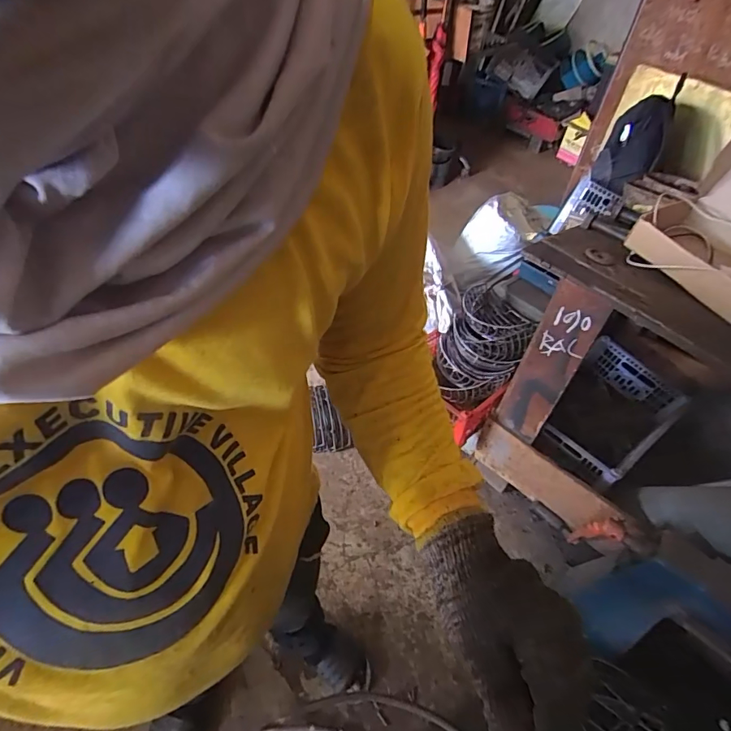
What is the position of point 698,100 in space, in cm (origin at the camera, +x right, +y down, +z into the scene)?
(107.1, -85.2, 145.4)

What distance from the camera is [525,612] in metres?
0.30

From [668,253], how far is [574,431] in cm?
59.1

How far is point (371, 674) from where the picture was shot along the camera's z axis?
1.07 m

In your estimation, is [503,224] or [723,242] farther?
[503,224]

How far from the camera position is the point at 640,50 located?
1.46 m

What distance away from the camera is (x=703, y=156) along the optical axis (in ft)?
4.66

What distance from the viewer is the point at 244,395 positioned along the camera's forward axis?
23.5cm

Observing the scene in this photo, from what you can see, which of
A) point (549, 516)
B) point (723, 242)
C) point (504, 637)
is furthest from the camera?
point (549, 516)

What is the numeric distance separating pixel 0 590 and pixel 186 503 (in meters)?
0.09

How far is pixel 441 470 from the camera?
356 mm

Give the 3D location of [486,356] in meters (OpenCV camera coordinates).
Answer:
(0.352, -0.027, 1.312)

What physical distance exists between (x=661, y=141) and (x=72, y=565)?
1588 mm

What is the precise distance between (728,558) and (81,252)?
1170 millimetres

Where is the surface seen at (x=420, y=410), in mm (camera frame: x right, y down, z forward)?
(46, 38, 379)

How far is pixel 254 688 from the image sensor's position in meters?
1.00

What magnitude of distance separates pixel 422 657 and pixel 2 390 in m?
1.21

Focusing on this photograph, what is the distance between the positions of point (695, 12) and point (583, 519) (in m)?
1.48

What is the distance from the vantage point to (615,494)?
1196 millimetres

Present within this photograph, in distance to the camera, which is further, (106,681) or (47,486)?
(106,681)

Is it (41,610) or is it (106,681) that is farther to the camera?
(106,681)

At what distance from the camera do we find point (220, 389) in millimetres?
221

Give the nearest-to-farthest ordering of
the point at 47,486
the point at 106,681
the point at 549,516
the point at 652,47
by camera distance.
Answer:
the point at 47,486, the point at 106,681, the point at 549,516, the point at 652,47
